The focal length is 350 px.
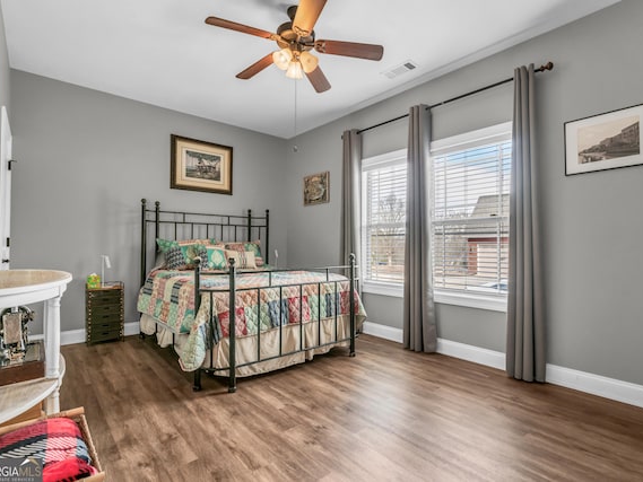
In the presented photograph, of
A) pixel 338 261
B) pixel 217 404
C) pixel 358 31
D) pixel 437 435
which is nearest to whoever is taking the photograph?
pixel 437 435

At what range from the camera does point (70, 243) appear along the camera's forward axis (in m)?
3.77

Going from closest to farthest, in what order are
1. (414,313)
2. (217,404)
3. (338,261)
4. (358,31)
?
(217,404)
(358,31)
(414,313)
(338,261)

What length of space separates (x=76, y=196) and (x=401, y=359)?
12.2 feet

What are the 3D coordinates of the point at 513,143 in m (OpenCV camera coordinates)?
(1.54, -0.78, 2.77)

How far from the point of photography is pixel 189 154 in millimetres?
4539

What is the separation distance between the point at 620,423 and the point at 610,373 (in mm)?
440

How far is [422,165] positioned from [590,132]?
4.43ft

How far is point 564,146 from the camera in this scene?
2.58 meters

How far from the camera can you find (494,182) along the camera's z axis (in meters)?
3.07

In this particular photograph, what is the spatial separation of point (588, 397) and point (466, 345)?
971mm

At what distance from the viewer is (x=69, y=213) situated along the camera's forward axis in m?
3.76

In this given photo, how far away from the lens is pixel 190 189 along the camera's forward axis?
4.55 meters

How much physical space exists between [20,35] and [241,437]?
3.54 m

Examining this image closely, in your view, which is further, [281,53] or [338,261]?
[338,261]

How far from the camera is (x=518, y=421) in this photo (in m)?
2.05

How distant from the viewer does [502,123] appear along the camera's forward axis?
9.69 ft

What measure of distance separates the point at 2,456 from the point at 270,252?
4.50 metres

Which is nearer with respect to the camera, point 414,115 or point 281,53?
point 281,53

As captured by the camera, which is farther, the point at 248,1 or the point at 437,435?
the point at 248,1

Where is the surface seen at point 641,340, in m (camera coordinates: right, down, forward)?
(2.08, 0.64, 2.22)

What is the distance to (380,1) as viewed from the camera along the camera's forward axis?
7.97ft

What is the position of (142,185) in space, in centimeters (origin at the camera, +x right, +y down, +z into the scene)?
(-210, -65, 422)
